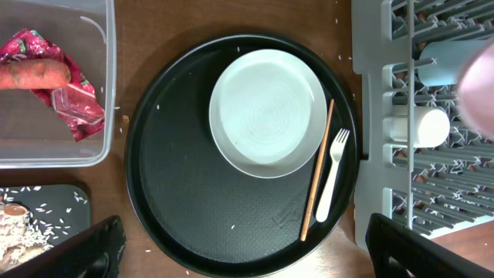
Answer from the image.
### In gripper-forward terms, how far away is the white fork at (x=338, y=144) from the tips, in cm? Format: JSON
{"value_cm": 31}

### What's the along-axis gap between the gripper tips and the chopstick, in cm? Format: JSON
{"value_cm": 33}

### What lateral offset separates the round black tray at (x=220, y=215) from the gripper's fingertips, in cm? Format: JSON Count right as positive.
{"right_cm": -4}

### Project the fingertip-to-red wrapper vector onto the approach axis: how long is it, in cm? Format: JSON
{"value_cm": 21}

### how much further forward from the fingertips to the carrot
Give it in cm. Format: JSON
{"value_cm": 20}

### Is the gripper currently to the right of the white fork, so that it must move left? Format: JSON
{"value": false}

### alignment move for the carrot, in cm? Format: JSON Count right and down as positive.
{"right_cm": -22, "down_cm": -2}

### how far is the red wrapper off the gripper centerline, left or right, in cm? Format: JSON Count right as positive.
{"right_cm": -21}

